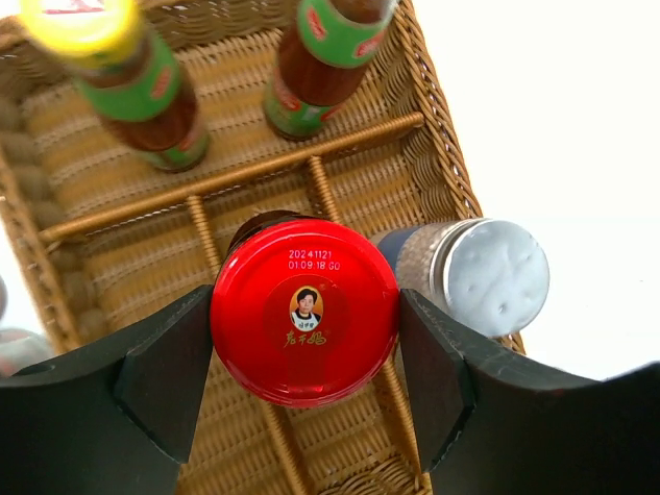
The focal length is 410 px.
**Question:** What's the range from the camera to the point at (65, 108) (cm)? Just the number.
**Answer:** 28.3

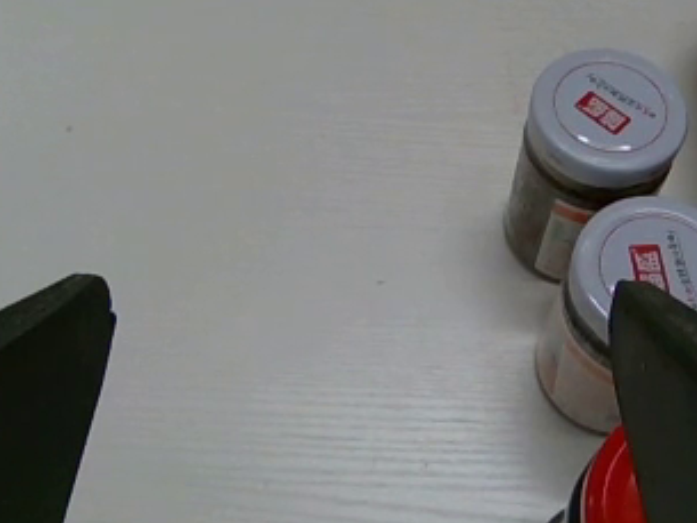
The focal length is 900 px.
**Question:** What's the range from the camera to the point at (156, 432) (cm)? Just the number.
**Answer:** 38.7

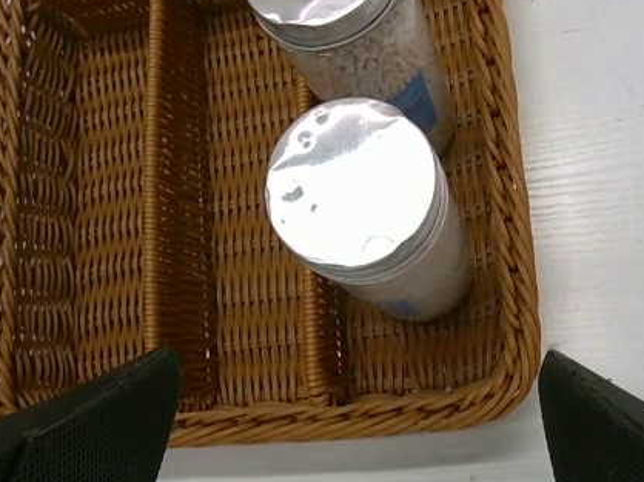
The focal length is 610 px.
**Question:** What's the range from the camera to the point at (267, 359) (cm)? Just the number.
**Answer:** 35.2

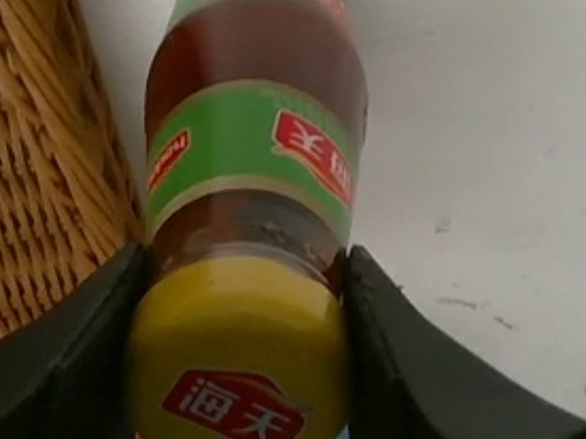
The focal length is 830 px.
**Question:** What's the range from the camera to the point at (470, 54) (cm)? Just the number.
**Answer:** 28.7

